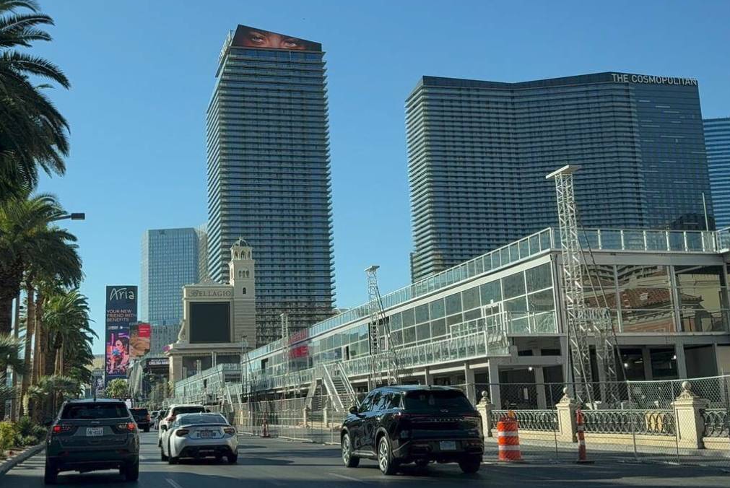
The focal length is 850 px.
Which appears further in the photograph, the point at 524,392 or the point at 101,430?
the point at 524,392

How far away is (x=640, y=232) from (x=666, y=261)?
75.1 inches

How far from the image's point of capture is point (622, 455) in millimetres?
21619

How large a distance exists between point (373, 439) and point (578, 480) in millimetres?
4566

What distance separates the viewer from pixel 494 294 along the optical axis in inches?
1719

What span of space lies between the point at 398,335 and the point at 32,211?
2437 cm

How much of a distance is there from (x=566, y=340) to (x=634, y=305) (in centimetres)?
497

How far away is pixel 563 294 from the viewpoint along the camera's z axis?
3832cm

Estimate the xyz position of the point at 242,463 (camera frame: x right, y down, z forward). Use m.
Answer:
(-3.29, 5.92, 23.09)

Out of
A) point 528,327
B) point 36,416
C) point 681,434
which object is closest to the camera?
point 681,434

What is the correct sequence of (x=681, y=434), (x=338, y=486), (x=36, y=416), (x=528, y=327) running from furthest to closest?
1. (x=36, y=416)
2. (x=528, y=327)
3. (x=681, y=434)
4. (x=338, y=486)

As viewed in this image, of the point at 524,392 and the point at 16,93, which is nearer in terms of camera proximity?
the point at 16,93

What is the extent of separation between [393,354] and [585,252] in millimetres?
12456

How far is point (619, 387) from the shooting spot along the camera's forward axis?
121ft

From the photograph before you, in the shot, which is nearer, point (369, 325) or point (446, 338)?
point (446, 338)

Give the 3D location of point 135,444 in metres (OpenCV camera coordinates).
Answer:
(-4.79, 4.19, 17.91)

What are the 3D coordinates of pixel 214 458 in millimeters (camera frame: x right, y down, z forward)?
(-4275, 6121, 24366)

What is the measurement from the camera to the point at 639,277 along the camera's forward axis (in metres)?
41.5

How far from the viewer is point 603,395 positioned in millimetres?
29424

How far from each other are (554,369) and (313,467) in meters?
27.6

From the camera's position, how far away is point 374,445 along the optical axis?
18.1 metres

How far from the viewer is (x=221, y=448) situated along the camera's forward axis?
2189 cm

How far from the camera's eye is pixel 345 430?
2028 cm
